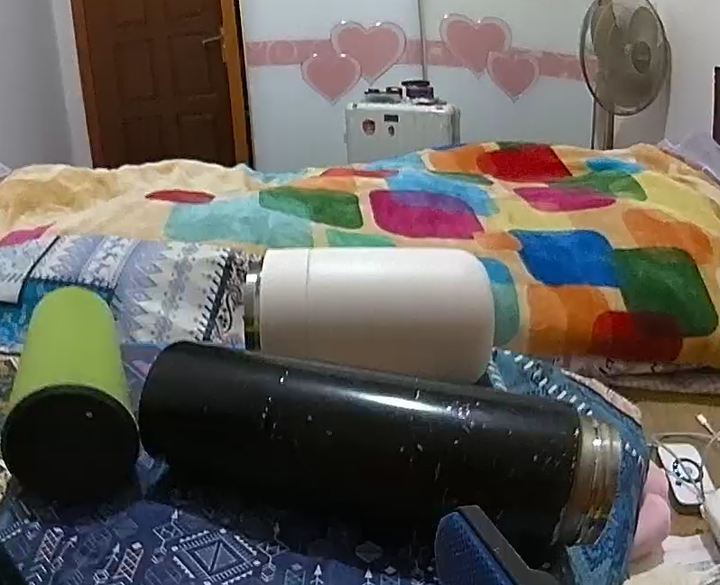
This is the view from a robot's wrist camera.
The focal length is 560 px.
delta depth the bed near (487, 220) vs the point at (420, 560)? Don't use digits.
Six hundred seventeen millimetres.
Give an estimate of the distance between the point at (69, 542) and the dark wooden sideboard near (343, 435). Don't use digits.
No dark wooden sideboard in this image.
